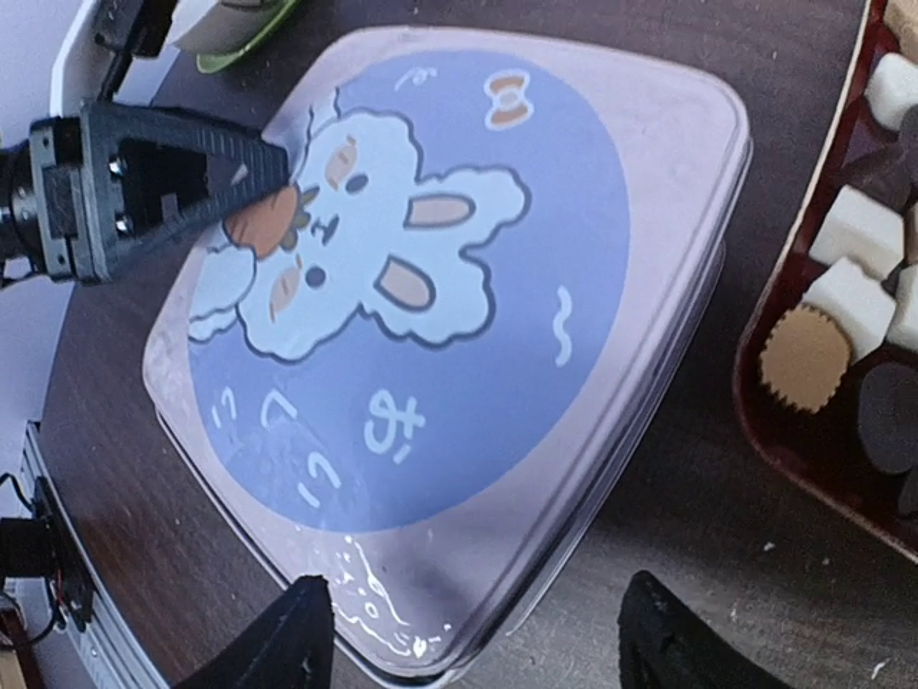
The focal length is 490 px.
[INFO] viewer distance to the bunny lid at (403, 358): 12 cm
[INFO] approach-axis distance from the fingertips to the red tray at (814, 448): 4 cm
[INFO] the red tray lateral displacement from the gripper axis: right 11 cm
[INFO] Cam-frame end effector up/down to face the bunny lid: up
